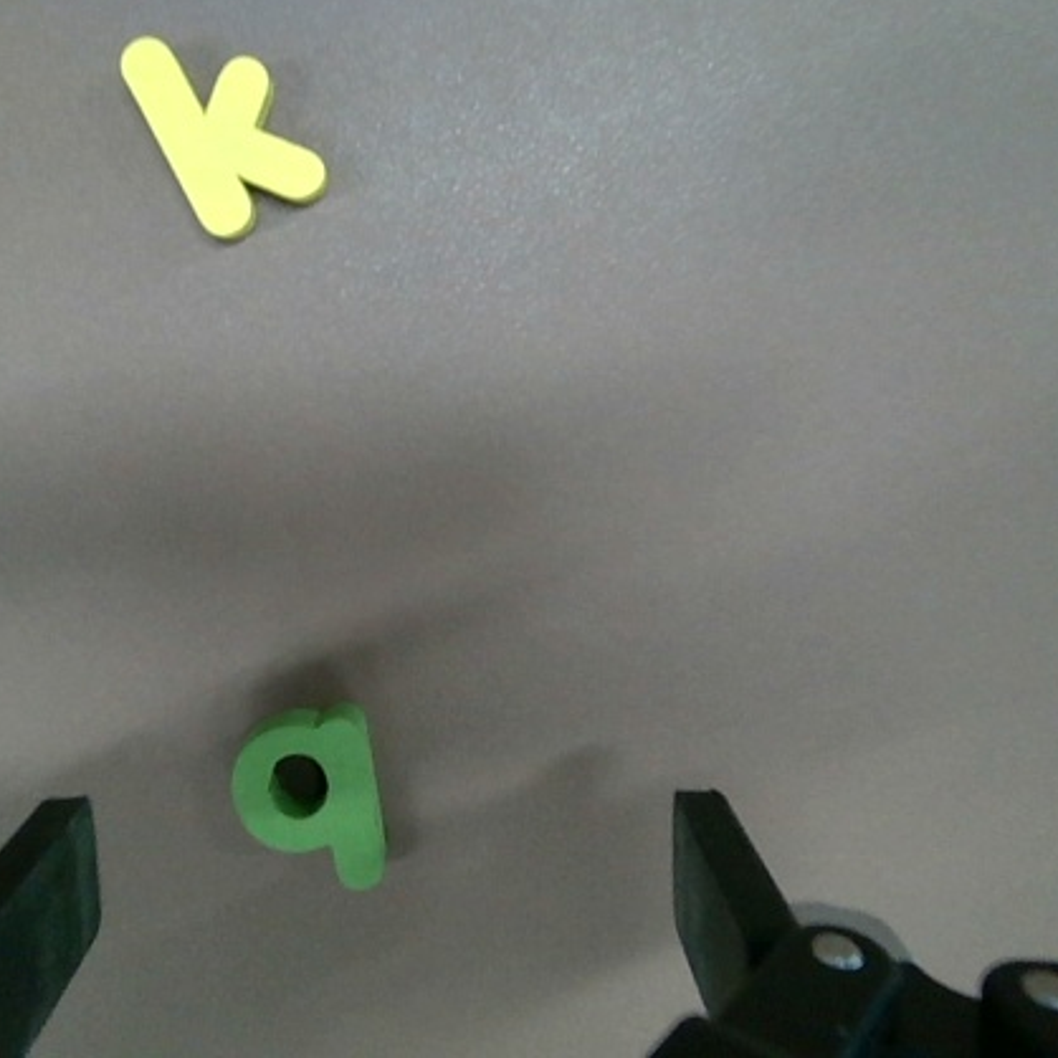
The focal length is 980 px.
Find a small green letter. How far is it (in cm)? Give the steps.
Position in the image: (289, 806)
Edges: (238, 812), (378, 792)
Size in the image = √((378 - 238)² + (812 - 792)²) = 141 px
True size ≈ 2.5 cm
Distance = focal length × true size / size in the image = 980 × 2.5 / 141 = 17.4 cm
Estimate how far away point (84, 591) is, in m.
0.171
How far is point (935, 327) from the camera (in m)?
0.175
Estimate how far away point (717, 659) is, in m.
0.180
